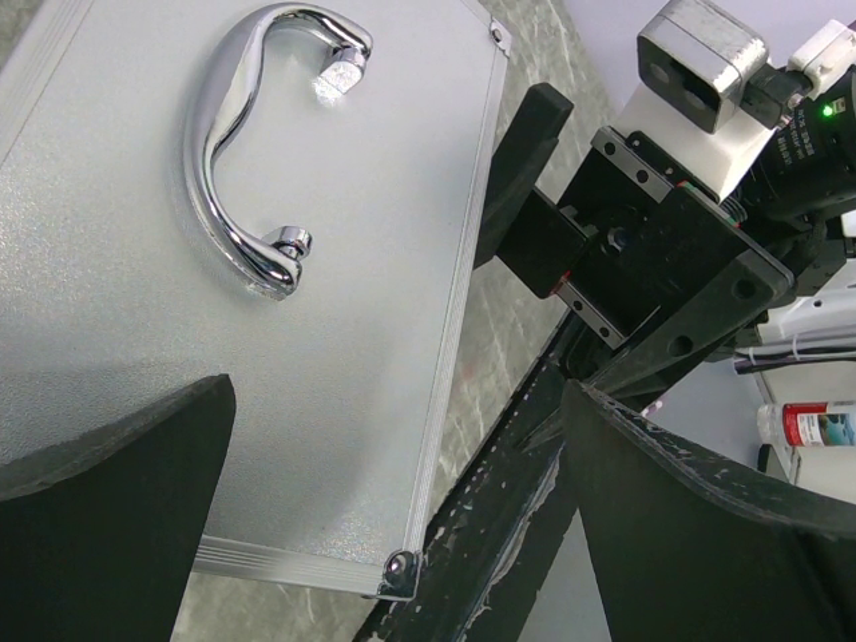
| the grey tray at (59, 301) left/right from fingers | left: 7.6 centimeters |
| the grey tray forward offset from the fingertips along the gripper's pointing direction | 0.5 centimeters |
